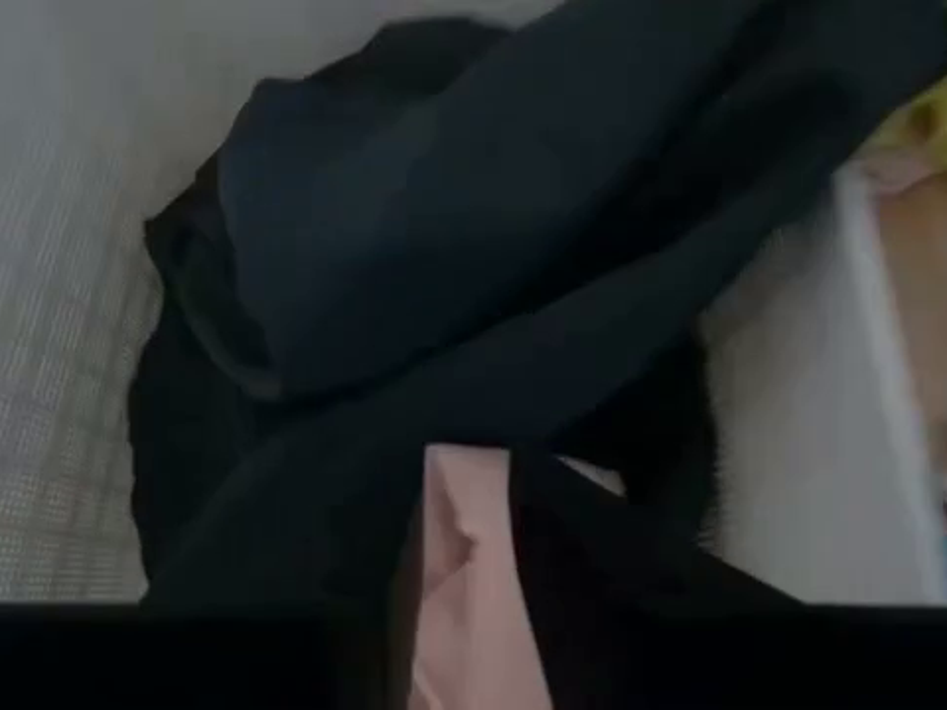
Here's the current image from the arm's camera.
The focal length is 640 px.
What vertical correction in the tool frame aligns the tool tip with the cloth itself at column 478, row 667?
down by 9.0 centimeters

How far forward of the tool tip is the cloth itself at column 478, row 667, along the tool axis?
about 4.5 centimeters

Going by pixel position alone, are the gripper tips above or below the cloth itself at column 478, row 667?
above

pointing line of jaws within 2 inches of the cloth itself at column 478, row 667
no

